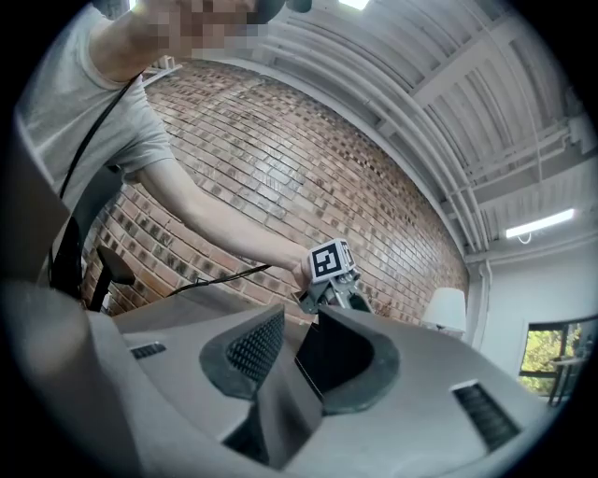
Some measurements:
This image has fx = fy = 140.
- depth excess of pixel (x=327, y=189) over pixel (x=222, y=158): 18.0 centimeters
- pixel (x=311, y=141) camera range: 84.0 centimeters
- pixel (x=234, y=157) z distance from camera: 63.6 centimeters
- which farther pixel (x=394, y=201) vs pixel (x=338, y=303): pixel (x=394, y=201)
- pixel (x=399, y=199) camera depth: 106.9 centimeters
